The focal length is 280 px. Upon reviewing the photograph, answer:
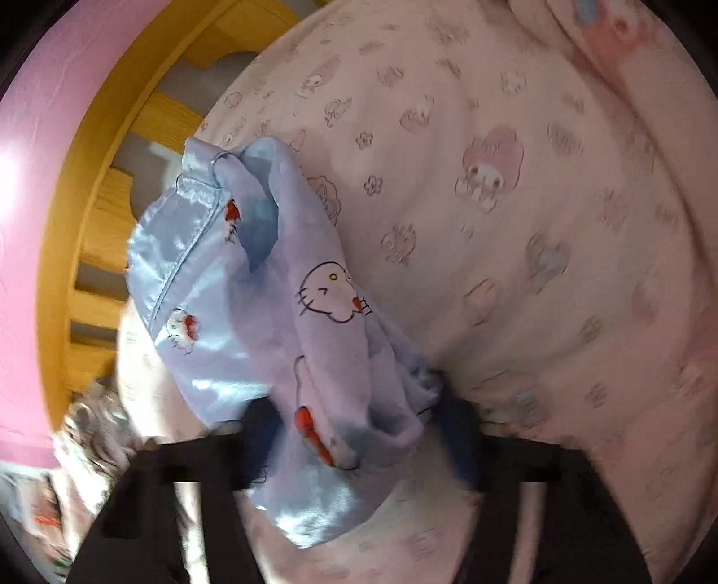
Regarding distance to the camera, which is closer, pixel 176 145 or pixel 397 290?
pixel 397 290

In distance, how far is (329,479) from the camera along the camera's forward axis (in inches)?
2.65

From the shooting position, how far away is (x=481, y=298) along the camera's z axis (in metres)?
0.100

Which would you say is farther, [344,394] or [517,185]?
[517,185]

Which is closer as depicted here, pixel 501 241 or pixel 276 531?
pixel 501 241

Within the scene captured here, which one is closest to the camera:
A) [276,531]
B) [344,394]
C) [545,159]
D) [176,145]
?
[344,394]

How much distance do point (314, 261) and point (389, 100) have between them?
10.5cm

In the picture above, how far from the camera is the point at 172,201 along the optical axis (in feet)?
0.398

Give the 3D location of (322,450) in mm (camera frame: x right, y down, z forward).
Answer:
(-10, 39, 65)

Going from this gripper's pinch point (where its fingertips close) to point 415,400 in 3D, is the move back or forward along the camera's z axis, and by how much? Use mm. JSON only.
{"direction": "back", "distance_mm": 41}

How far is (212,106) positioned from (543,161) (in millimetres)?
288

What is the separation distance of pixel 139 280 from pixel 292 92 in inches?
6.44

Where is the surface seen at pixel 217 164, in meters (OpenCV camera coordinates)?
(-0.066, -0.064, 0.106)

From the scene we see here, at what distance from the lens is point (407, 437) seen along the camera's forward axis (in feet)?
0.241

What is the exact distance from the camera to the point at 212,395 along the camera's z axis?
0.107m

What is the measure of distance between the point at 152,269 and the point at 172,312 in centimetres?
3.2

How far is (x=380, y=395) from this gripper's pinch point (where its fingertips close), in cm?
5.3

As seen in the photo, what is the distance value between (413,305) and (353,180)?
66 mm

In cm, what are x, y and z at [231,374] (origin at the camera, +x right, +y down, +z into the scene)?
(-5.0, 2.9, 9.9)

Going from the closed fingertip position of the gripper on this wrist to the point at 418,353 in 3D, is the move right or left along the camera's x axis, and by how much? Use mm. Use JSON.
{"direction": "right", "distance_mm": 21}

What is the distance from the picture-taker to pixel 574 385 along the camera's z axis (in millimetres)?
80

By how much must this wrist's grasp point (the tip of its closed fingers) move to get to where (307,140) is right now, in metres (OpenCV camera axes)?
(-0.031, -0.130, 0.011)

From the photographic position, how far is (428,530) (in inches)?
3.81

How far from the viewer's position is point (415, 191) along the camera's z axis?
11.4cm

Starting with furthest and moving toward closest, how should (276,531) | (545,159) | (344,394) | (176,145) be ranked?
1. (176,145)
2. (276,531)
3. (545,159)
4. (344,394)

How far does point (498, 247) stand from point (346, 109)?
11.1 centimetres

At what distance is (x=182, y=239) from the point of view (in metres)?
0.117
